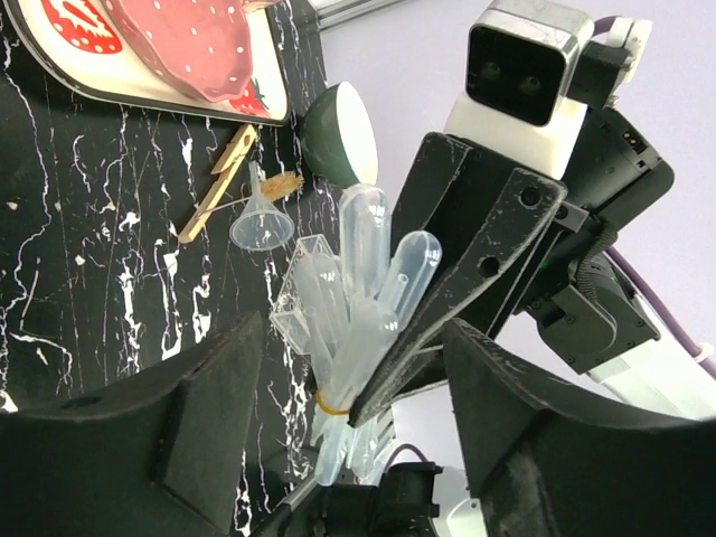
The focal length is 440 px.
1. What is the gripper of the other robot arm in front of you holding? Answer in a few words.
A banded bundle of translucent plastic pipettes
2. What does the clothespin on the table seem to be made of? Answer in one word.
Wood
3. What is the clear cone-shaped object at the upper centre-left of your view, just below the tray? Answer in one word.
Funnel
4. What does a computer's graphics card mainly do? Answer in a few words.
Renders images for display
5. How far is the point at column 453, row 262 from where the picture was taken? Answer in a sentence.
Along the camera's viewing axis, the point at column 453, row 262 is 0.191 m out.
